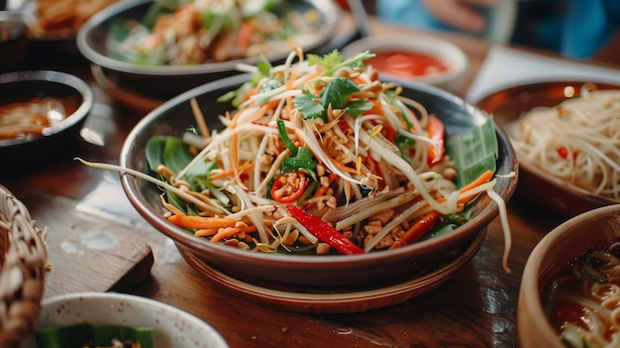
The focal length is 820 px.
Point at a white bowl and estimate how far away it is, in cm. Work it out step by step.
Position in the image: (417, 47)
Opposite edges: (347, 45), (466, 67)
Apparent size = sqrt((466 - 347)**2 + (67 - 45)**2) = 121 px
True size ~ 11.5 cm
Depth = focal length * true size / apparent size = 820 * 11.5 / 121 = 77.9 cm
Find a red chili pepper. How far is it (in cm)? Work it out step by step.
Position in the image: (324, 231)
Opposite edges: (286, 206), (362, 253)
Apparent size = sqrt((362 - 286)**2 + (253 - 206)**2) = 89 px
True size ~ 5.2 cm
Depth = focal length * true size / apparent size = 820 * 5.2 / 89 = 47.9 cm
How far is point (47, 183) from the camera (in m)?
0.594
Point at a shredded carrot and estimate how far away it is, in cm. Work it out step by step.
Position in the image: (200, 221)
Opposite edges: (168, 220), (236, 223)
Apparent size = sqrt((236 - 168)**2 + (223 - 220)**2) = 68 px
True size ~ 4.0 cm
Depth = focal length * true size / apparent size = 820 * 4.0 / 68 = 48.2 cm
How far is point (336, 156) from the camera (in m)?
0.503
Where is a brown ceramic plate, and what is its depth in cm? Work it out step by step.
Position in the image: (341, 293)
Opposite edges: (192, 267), (474, 255)
Apparent size = sqrt((474 - 192)**2 + (267 - 255)**2) = 282 px
True size ~ 15.8 cm
Depth = focal length * true size / apparent size = 820 * 15.8 / 282 = 45.9 cm
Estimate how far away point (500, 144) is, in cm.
51.3
